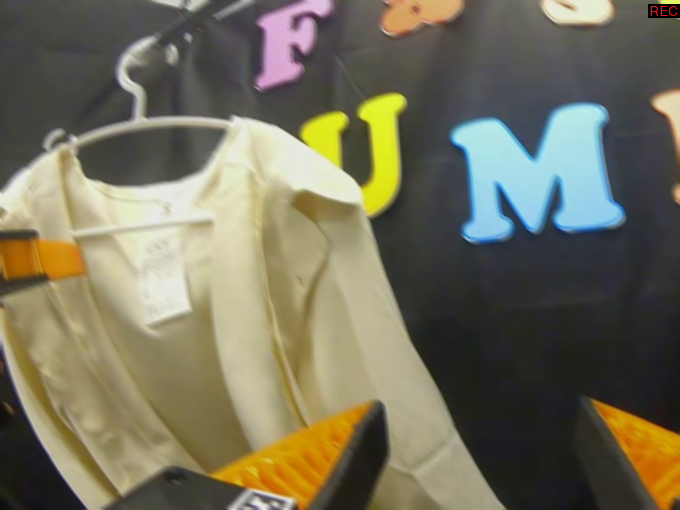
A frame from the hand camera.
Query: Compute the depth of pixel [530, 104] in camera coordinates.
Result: 75.2 centimetres
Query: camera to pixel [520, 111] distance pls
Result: 76.6 centimetres
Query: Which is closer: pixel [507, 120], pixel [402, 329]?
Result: pixel [402, 329]
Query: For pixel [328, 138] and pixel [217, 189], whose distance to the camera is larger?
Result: pixel [328, 138]
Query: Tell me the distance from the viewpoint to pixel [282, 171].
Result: 31.0 centimetres
